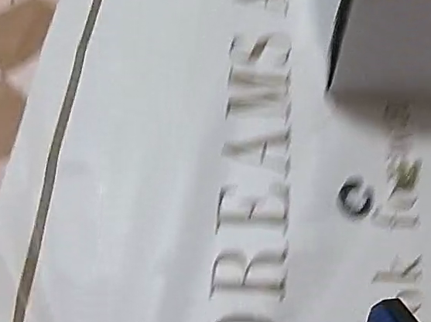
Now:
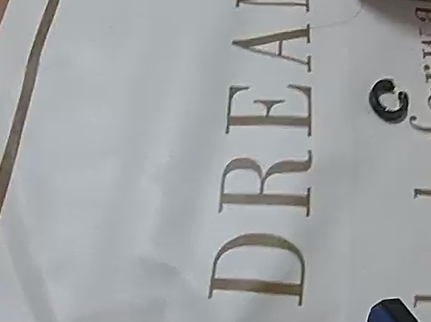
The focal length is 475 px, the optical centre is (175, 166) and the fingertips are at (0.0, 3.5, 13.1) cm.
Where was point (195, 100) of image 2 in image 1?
[190, 201]
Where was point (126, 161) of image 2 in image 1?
[133, 254]
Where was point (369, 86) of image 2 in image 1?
[339, 185]
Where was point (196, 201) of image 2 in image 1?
[191, 288]
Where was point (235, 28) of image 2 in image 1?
[225, 133]
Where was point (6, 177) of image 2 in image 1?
[32, 267]
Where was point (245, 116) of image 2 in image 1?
[232, 215]
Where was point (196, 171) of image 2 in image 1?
[191, 262]
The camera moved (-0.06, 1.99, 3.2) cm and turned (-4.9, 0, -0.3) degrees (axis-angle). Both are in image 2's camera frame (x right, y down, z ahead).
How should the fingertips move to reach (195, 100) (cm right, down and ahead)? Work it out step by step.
Same point in image 1: (190, 201)
Lens distortion: small
With the camera's turn undone = (190, 201) rotated by (4.9, 0, 0.3) degrees = (190, 160)
Shift in y = 160 - 100 = 60 px
Pixels from centre = 160 - 166 = -6 px
Depth = (focal length × move down - pixels from centre × move ahead) / shift = (475 × 1.99 - (-6) × 3.2) / 60 = (945.25 - (-19.2)) / 60 = 964.45 / 60 = 16.1 cm
Right of the camera = (x - centre x) × depth / focal length = (195 - 175) × 16.1 / 475 = 0.7 cm
Down from the camera = (y - centre y) × depth / focal length = (100 - 166) × 16.1 / 475 = -2.2 cm
Offset = (right, down, depth) - fingertips = (0.7, -2.2, 16.1) - (0.0, 3.5, 13.1) = (0.7, -5.7, 3.0) cm
Between the fingers? no
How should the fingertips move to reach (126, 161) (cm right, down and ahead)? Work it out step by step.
Same point in image 1: (133, 254)
Lens distortion: small
With the camera's turn undone = (133, 254) rotated by (4.9, 0, 0.3) degrees = (133, 212)
Shift in y = 212 - 161 = 51 px
Pixels from centre = 212 - 166 = 46 px
Depth = (focal length × move down - pixels from centre × move ahead) / shift = (475 × 1.99 - 46 × 3.2) / 51 = (945.25 - 147.2) / 51 = 798.05 / 51 = 15.6 cm
Right of the camera = (x - centre x) × depth / focal length = (126 - 175) × 15.6 / 475 = -1.6 cm
Down from the camera = (y - centre y) × depth / focal length = (161 - 166) × 15.6 / 475 = -0.2 cm
Offset = (right, down, depth) - fingertips = (-1.6, -0.2, 15.6) - (0.0, 3.5, 13.1) = (-1.6, -3.7, 2.5) cm
Between the fingers? no
